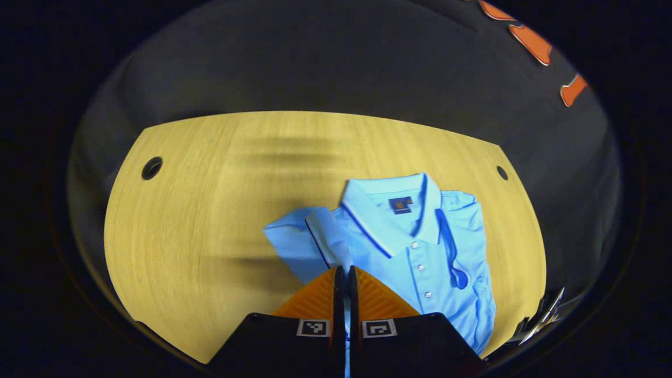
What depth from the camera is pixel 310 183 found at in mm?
264

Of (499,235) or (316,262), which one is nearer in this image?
(316,262)

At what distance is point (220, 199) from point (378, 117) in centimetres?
36.6

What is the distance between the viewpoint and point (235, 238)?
20.2 centimetres

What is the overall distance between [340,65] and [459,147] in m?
0.379

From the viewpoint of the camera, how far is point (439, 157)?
355 millimetres

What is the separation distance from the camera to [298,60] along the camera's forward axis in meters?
0.215

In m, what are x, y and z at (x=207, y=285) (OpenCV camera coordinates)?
(-0.165, 0.136, 0.158)

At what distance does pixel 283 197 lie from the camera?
24.5 centimetres

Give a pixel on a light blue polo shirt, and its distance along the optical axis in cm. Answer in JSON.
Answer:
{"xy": [414, 245], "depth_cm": 22.4}

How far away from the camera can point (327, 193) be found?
10.20 inches

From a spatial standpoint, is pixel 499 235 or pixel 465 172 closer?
pixel 499 235

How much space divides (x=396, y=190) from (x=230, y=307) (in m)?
0.300

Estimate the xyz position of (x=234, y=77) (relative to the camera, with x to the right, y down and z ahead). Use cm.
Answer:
(-17.8, -21.7, 22.3)

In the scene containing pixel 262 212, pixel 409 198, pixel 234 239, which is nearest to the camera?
pixel 234 239

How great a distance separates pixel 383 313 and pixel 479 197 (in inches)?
14.99

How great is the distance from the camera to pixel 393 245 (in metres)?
0.218

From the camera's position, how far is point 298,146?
0.983 feet

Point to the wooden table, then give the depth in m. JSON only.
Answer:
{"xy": [196, 222], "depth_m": 0.198}
